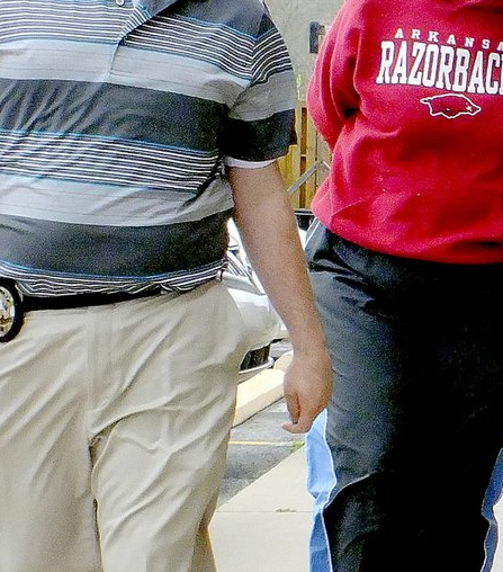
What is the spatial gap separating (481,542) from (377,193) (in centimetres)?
84

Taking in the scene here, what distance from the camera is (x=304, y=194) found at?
17616 mm

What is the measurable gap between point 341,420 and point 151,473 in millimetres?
855

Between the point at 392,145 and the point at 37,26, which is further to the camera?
the point at 392,145

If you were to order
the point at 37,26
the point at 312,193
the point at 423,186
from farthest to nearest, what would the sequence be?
the point at 312,193
the point at 423,186
the point at 37,26

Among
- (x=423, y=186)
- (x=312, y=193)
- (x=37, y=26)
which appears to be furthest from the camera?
(x=312, y=193)

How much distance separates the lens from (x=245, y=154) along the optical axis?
2960 millimetres

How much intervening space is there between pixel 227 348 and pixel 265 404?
20.5 ft

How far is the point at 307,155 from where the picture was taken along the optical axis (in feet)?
57.8

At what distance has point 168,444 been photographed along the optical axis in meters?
2.83

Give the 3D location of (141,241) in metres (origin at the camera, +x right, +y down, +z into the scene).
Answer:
(-0.19, -0.08, 2.80)

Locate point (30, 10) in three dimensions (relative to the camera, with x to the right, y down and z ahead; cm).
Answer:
(-37, -46, 273)

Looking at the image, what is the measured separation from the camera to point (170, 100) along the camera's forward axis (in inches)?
109

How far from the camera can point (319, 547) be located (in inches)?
146

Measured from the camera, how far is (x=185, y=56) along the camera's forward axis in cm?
279

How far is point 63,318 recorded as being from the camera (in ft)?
9.19

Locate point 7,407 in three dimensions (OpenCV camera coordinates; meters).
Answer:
(-0.42, 0.21, 2.80)

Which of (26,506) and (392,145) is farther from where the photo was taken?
(392,145)

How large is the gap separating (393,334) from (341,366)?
0.45 feet

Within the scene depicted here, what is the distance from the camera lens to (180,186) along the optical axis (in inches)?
111

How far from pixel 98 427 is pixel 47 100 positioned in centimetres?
57

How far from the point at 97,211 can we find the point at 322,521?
1.18m

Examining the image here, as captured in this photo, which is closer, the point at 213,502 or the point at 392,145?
the point at 213,502
